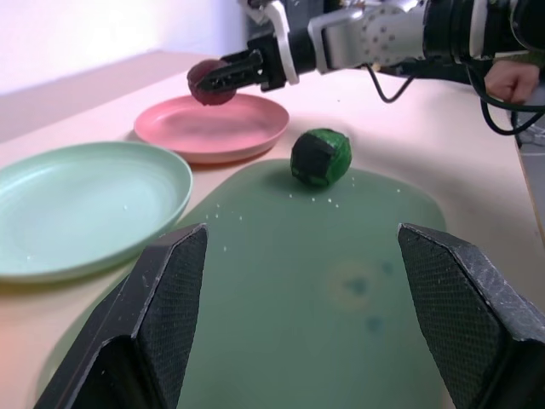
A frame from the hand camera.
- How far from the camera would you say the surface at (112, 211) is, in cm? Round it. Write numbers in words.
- Thirty centimetres
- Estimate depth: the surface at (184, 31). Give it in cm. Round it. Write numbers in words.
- Ninety-two centimetres
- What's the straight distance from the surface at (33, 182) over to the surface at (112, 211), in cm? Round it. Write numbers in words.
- Ten centimetres
